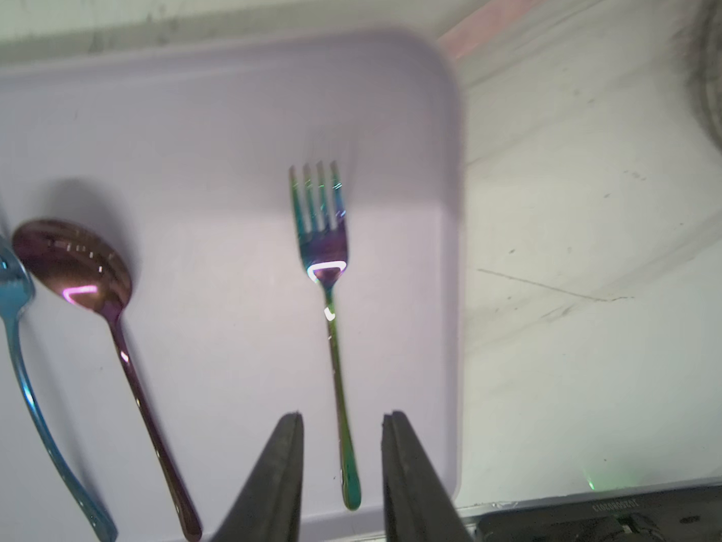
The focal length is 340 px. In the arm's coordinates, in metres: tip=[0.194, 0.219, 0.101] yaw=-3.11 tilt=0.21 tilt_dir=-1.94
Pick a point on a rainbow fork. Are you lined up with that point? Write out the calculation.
Rainbow fork: pixel (325, 253)
Spot straight below the gripper: (337, 295)
Gap right in the image ≈ -0.005 m
Gap up in the image ≈ 0.022 m
Image right, in the arm's axes = (cos(yaw), sin(yaw)) = (cos(-3.11), sin(-3.11)) = (-1.000, -0.032)
Image up, in the arm's axes = (-sin(yaw), cos(yaw)) = (0.032, -1.000)
Move = gap right * image right + gap up * image up = -0.005 * (-1.000, -0.032) + 0.022 * (0.032, -1.000) = (0.006, -0.022) m
Goal = tip + move = (0.194, 0.219) + (0.006, -0.022) = (0.200, 0.197) m
Length of the move = sqrt(0.006^2 + (-0.022)^2) = 0.023 m
Lined up (within 0.02 m)? 0.023 >= 0.02, so no
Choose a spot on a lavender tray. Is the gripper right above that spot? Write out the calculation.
Lavender tray: pixel (186, 103)
Spot straight below the gripper: (337, 295)
Gap right in the image ≈ -0.063 m
Gap up in the image ≈ 0.085 m
Image right, in the arm's axes = (cos(yaw), sin(yaw)) = (cos(-3.11), sin(-3.11)) = (-1.000, -0.032)
Image up, in the arm's axes = (-sin(yaw), cos(yaw)) = (0.032, -1.000)
Move = gap right * image right + gap up * image up = -0.063 * (-1.000, -0.032) + 0.085 * (0.032, -1.000) = (0.066, -0.083) m
Goal = tip + move = (0.194, 0.219) + (0.066, -0.083) = (0.260, 0.136) m
Length of the move = sqrt(0.066^2 + (-0.083)^2) = 0.106 m
Lined up (within 0.02 m)? 0.106 >= 0.02, so no
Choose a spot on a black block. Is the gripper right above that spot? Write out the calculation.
Black block: pixel (610, 513)
Spot straight below the gripper: (337, 295)
Gap right in the image ≈ 0.196 m
Gap up in the image ≈ -0.169 m
Image right, in the arm's axes = (cos(yaw), sin(yaw)) = (cos(-3.11), sin(-3.11)) = (-1.000, -0.032)
Image up, in the arm's axes = (-sin(yaw), cos(yaw)) = (0.032, -1.000)
Move = gap right * image right + gap up * image up = 0.196 * (-1.000, -0.032) + (-0.169) * (0.032, -1.000) = (-0.201, 0.163) m
Goal = tip + move = (0.194, 0.219) + (-0.201, 0.163) = (-0.007, 0.382) m
Length of the move = sqrt((-0.201)^2 + 0.163^2) = 0.259 m
Lined up (within 0.02 m)? 0.259 >= 0.02, so no
